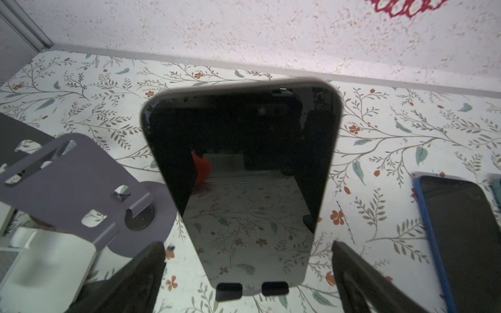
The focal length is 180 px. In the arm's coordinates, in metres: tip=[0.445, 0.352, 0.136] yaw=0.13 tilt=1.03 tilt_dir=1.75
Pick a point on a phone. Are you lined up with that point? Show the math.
Phone: at (456, 209)
Where the gripper would land if lowered straight down: (248, 253)
Error right in the picture ≈ 0.233 m
Error up in the picture ≈ 0.045 m
Picture right, in the arm's axes = (cos(yaw), sin(yaw)) = (cos(0.13), sin(0.13)) = (0.992, 0.130)
Picture up, in the arm's axes = (-sin(yaw), cos(yaw)) = (-0.130, 0.992)
Move = error right × picture right + error up × picture up = 0.233 × (0.992, 0.130) + 0.045 × (-0.130, 0.992) = (0.225, 0.075) m
Goal = tip + move = (0.445, 0.352) + (0.225, 0.075) = (0.670, 0.427) m
Length of the move = √(0.225² + 0.075²) = 0.237 m
Lined up (within 0.02 m)? 0.237 ≥ 0.02, so no
